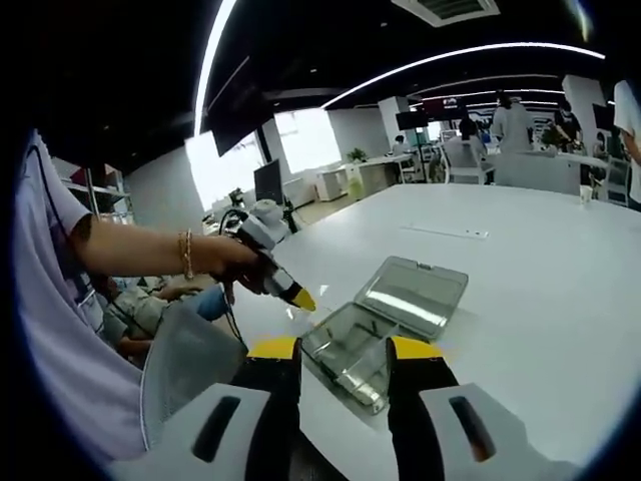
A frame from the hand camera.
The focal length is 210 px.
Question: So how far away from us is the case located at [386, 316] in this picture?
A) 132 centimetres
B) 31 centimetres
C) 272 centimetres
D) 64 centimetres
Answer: B

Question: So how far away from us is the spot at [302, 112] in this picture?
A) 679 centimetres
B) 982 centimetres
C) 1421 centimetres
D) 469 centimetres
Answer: D

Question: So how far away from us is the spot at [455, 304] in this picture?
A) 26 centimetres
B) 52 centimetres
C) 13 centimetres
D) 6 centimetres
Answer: A

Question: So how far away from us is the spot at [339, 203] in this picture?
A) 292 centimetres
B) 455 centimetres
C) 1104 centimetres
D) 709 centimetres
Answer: B

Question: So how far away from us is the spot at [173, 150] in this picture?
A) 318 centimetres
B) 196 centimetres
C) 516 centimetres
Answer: A

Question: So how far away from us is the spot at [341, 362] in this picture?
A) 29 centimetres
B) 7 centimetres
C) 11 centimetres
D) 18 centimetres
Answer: A

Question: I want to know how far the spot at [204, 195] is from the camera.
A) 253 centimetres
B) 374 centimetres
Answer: B

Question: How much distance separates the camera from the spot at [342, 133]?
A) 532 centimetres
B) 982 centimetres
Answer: A

